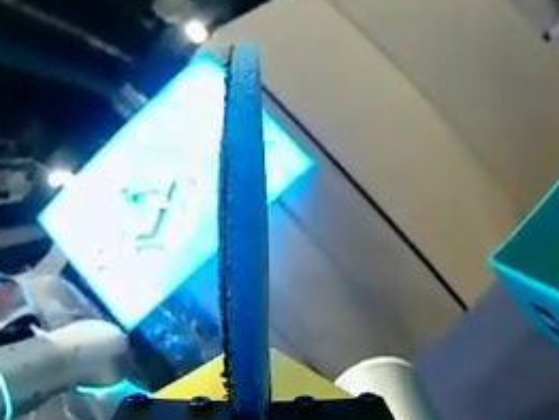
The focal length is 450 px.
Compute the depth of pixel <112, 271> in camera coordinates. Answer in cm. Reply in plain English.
The distance between the lens and pixel <112, 271> is 177.0 centimetres.
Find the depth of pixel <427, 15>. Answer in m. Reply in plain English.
In this image, the depth of pixel <427, 15> is roughly 1.995 metres.
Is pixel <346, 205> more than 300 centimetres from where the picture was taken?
no
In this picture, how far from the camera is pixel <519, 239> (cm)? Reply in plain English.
The z-distance from the camera to pixel <519, 239> is 52.8 centimetres.
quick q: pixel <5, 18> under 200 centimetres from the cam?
no
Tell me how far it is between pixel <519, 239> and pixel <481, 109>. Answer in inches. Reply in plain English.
Going straight from pixel <519, 239> to pixel <481, 109> covers 68.1 inches.
